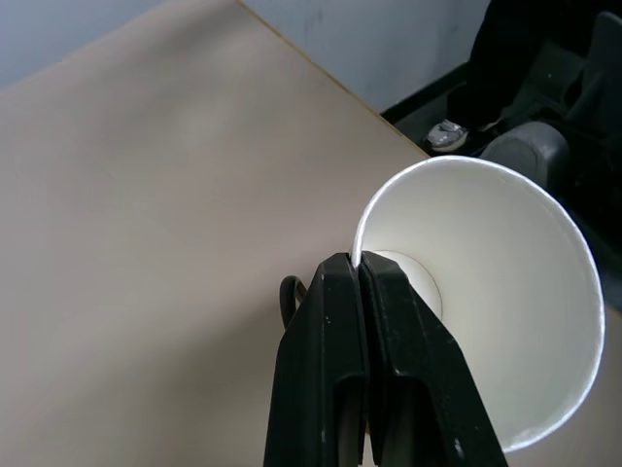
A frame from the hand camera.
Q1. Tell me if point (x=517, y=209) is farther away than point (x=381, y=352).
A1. yes

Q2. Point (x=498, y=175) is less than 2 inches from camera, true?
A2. no

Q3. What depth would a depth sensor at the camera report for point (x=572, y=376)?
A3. 3 inches

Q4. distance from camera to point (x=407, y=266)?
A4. 6 inches

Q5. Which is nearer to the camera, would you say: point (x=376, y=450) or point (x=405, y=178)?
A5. point (x=376, y=450)

